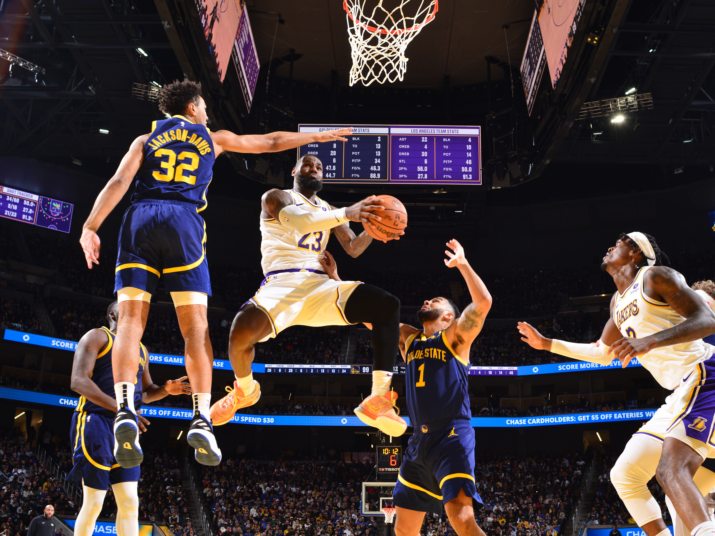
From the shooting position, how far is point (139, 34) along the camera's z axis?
15977mm

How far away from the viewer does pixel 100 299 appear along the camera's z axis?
3050 centimetres

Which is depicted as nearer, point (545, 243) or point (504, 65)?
point (504, 65)

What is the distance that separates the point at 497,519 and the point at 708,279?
1047 cm

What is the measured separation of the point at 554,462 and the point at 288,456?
422 inches

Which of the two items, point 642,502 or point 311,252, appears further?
point 311,252

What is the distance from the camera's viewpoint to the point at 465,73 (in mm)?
22048

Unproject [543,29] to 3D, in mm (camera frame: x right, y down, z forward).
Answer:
(3920, -5020, 15339)

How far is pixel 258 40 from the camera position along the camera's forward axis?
2057 cm

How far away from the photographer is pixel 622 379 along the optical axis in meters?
30.7

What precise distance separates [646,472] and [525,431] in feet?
91.3

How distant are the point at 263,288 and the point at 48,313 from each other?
2621 cm

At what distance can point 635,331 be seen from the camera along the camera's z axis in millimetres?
4813

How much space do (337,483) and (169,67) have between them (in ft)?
52.6

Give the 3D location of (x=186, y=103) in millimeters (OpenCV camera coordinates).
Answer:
(-1177, -1136, 5164)

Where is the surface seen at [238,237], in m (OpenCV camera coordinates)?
(-5.33, -1.37, 33.28)

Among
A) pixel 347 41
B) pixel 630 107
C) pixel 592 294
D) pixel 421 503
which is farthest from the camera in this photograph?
pixel 592 294

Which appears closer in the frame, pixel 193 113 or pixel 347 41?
pixel 193 113

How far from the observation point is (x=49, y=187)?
1204 inches

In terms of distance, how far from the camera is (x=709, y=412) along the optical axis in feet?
14.2

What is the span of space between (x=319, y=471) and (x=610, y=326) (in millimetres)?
23932

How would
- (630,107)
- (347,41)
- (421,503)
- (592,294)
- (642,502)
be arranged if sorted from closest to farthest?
1. (642,502)
2. (421,503)
3. (630,107)
4. (347,41)
5. (592,294)

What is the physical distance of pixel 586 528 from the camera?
24.2 metres
